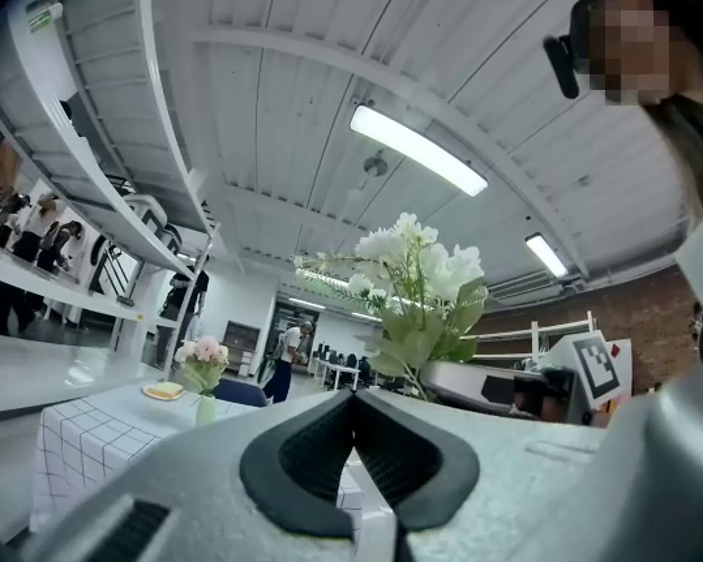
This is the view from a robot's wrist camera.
i need the depth for the small vase @ <205, 408>
No need to be exact.
Answer: approximately 0.4 metres
camera distance: pixel <275, 218> less than pixel <281, 189>?
Answer: no
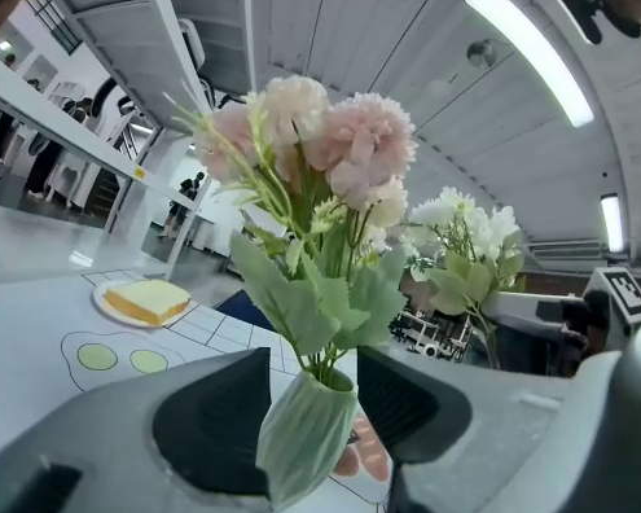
i need the depth for pixel <482, 136>
No need to be exact.
Answer: approximately 1.6 metres
camera distance: pixel <456, 216> less than pixel <140, 193>?
Answer: yes
